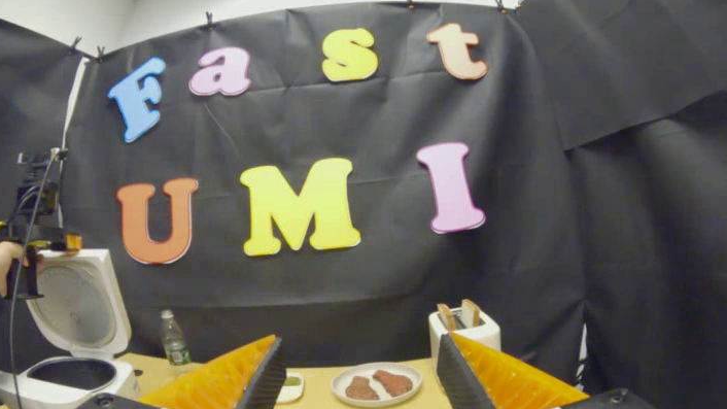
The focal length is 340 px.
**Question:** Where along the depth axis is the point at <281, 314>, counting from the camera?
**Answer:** 91.6 cm

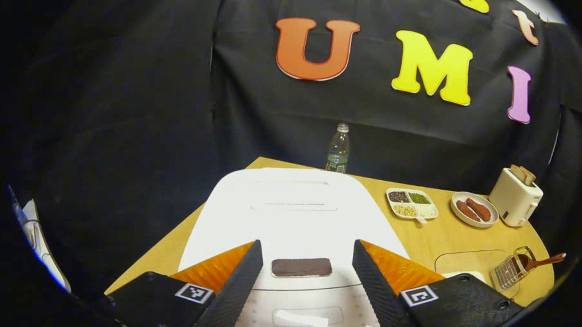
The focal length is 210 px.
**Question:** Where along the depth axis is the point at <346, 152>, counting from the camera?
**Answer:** 54.1 cm

